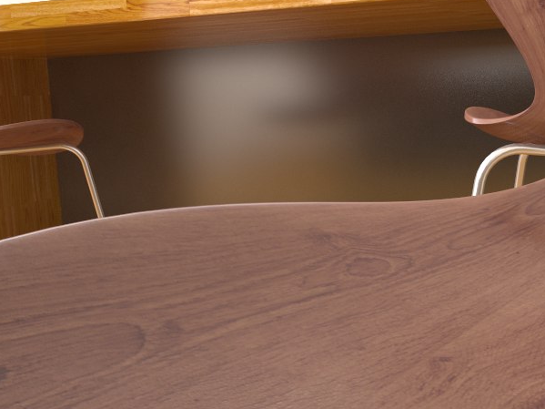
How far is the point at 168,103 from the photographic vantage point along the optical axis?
221 cm

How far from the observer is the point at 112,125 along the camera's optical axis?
2.30 meters

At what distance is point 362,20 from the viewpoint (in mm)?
1475

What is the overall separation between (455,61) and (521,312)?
1.72 metres

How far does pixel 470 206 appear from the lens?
26 cm

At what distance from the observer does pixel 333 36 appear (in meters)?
1.89

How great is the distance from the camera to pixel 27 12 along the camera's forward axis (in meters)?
1.45

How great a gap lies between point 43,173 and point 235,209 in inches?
87.8

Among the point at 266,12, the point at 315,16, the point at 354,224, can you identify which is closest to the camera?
the point at 354,224

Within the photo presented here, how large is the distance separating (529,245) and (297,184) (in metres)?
1.83

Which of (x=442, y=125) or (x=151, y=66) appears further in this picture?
(x=151, y=66)

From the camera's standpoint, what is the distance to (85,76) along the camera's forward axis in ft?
7.59

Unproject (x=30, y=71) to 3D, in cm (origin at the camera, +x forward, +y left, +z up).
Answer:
(231, 67, 37)

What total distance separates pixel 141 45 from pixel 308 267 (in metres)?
1.81

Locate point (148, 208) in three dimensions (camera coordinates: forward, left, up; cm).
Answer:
(229, 34, -1)

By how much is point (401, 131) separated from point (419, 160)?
8 cm

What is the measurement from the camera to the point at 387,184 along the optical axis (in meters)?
1.96

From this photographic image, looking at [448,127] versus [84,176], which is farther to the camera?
[84,176]

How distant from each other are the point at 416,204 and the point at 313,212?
0.04m

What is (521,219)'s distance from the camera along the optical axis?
0.81 feet

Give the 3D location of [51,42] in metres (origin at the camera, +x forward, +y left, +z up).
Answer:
(1.76, 0.46, 0.34)

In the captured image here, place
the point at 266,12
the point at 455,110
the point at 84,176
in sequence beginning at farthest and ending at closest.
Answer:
the point at 84,176, the point at 455,110, the point at 266,12

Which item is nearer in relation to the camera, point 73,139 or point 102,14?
point 102,14
